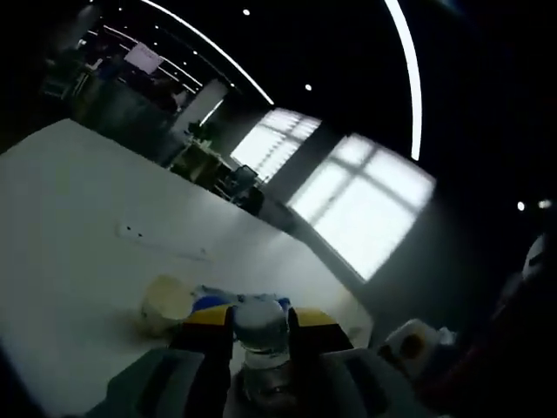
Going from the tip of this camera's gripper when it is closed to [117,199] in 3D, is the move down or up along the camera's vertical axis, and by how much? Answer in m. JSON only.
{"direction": "up", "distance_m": 0.104}

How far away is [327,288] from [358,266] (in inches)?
54.33

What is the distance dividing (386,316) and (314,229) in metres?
1.504

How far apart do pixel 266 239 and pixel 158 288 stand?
0.668 metres

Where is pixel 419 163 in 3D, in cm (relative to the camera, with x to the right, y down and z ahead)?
(202.6, -78.4, 179.7)

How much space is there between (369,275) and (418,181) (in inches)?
54.18

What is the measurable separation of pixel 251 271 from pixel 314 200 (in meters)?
2.238

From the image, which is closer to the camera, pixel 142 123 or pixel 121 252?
pixel 121 252

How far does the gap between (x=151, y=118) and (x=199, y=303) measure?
1010mm

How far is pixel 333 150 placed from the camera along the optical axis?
2.671 m

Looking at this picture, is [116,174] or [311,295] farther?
[311,295]

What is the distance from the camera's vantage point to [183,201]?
1.963 feet

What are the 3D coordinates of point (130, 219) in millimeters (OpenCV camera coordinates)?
(-331, -5, 343)

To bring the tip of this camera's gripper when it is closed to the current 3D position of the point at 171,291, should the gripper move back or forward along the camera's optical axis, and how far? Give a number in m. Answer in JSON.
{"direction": "forward", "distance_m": 0.091}

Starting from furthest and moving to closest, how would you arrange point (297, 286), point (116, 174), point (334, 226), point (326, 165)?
1. point (326, 165)
2. point (334, 226)
3. point (297, 286)
4. point (116, 174)

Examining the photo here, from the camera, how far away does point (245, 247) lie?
25.84 inches

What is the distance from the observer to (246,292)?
1.472 feet

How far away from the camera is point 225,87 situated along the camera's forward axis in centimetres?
421.5

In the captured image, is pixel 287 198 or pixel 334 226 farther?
pixel 287 198

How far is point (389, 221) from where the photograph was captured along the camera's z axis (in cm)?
191.8

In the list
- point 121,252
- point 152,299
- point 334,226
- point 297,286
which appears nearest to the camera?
point 152,299

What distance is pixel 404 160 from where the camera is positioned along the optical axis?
1945 mm

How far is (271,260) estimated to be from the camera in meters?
0.710

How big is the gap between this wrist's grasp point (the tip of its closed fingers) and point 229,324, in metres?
0.042

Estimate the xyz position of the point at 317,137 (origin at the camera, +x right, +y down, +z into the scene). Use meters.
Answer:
(0.819, -1.474, 2.934)

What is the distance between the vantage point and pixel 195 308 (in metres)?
0.287

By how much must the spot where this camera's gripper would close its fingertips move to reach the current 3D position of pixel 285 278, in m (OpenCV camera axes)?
(0.059, 0.163, 0.541)
